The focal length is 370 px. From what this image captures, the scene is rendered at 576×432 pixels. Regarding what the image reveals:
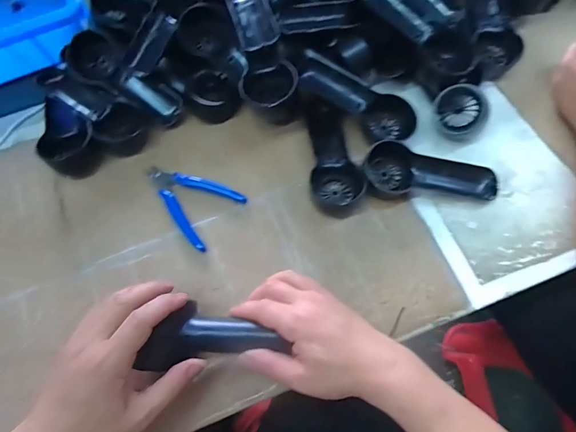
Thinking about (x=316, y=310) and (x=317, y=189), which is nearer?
(x=316, y=310)

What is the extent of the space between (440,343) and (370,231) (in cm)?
79.9

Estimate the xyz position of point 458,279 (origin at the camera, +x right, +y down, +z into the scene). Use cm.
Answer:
(18.0, 6.8, 39.4)

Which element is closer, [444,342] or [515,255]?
[515,255]

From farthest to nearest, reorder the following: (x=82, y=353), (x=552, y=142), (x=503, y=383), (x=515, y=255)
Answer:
(x=503, y=383)
(x=552, y=142)
(x=515, y=255)
(x=82, y=353)

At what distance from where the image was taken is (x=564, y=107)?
432 mm

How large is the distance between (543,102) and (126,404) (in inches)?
21.76

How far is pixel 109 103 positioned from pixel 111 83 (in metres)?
0.02

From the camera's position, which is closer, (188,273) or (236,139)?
(188,273)

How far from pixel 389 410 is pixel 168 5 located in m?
0.50

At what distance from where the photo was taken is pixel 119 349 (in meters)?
0.29

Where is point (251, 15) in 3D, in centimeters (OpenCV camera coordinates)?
(-4.3, -23.4, 43.4)

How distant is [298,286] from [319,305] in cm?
3.4

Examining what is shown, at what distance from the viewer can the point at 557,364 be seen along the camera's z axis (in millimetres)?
555

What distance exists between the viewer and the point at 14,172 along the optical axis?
57.9cm

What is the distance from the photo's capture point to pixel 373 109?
44.7 centimetres

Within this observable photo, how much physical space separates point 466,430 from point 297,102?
365mm

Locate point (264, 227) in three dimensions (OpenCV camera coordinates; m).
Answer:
(-0.026, 0.013, 0.423)

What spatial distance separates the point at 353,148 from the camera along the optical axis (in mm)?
437

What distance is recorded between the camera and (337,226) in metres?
0.42

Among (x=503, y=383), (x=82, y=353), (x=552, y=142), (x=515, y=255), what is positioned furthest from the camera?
(x=503, y=383)

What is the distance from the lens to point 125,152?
0.46 m

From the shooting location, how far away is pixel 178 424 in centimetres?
35.2
